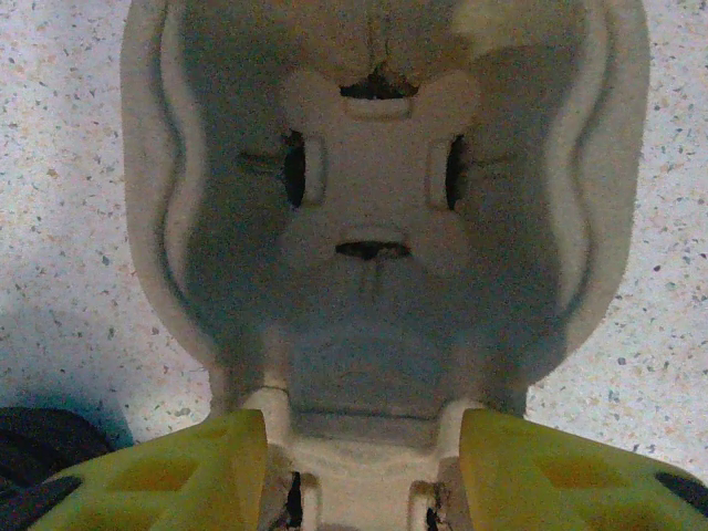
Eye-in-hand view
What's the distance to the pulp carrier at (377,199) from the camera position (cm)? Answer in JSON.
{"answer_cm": 13.0}
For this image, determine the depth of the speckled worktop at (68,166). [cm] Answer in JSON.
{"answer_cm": 17.9}
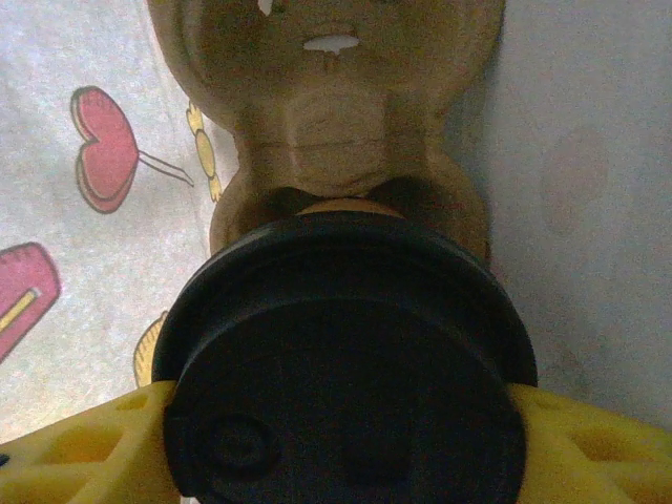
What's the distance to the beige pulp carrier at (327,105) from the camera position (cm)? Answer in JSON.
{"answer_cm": 13.2}
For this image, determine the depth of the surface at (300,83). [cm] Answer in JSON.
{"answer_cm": 14.1}
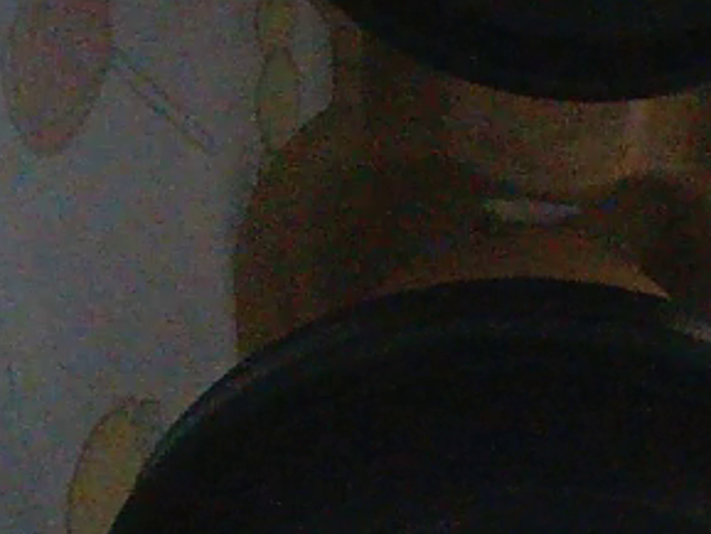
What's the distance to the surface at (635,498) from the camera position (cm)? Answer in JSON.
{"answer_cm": 6.4}
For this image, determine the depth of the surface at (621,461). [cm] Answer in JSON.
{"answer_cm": 6.7}
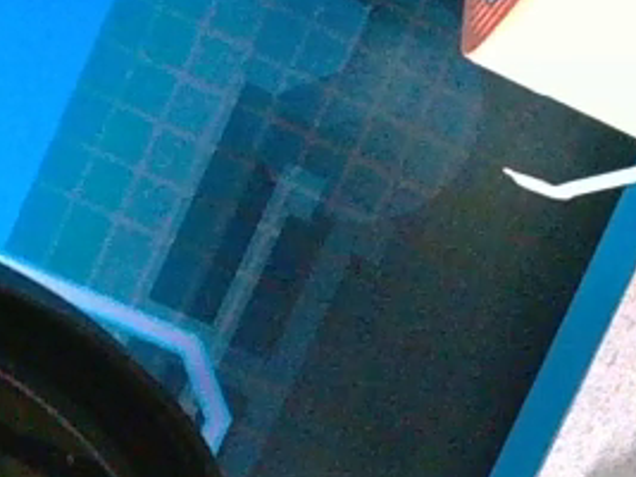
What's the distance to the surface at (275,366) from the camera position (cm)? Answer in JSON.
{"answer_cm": 70.4}
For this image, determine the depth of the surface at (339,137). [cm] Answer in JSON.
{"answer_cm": 70.6}
